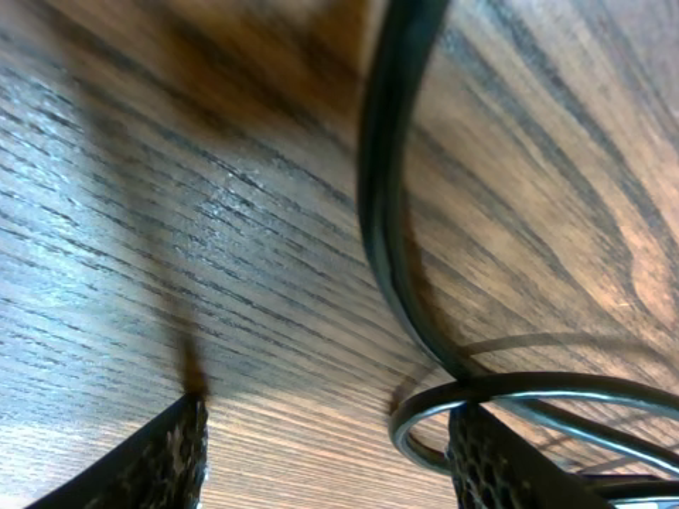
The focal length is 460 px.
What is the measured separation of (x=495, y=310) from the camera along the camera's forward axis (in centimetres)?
8.3

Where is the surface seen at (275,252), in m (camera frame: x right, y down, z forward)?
(-0.009, 0.000, 0.068)

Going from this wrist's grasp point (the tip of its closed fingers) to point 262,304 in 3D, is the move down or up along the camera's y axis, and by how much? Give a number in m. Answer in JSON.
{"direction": "up", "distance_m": 0.026}

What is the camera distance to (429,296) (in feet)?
0.258

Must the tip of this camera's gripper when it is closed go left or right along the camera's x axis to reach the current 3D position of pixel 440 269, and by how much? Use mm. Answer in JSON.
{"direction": "right", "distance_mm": 18}

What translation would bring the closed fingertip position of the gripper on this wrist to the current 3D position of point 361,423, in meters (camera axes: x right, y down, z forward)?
(0.008, 0.007, 0.015)

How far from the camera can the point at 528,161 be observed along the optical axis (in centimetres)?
6.0

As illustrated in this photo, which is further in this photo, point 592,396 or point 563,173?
point 592,396

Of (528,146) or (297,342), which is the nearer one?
(528,146)

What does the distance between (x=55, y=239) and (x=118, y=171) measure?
16mm

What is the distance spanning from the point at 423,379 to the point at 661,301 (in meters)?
0.048

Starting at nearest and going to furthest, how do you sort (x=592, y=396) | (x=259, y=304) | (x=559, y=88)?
1. (x=559, y=88)
2. (x=259, y=304)
3. (x=592, y=396)

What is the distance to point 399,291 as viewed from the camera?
0.247 feet

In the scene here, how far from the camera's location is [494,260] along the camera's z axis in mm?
74

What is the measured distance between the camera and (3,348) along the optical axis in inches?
3.03

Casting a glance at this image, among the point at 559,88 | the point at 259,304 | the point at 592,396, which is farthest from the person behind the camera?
the point at 592,396

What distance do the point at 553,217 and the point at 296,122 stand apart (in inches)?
1.60

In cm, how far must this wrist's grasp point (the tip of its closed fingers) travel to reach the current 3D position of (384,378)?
1.4

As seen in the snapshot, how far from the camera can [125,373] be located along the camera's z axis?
0.086 metres

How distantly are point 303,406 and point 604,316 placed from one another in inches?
2.53

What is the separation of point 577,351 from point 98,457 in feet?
0.373

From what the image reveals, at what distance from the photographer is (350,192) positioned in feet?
0.201

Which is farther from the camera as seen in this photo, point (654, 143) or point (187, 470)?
point (187, 470)

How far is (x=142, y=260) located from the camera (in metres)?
0.066

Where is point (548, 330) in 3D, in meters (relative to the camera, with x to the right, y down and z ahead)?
(0.041, 0.015, 0.089)

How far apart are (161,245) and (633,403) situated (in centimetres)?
10.8

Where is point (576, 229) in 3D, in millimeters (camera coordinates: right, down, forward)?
(36, -4, 70)
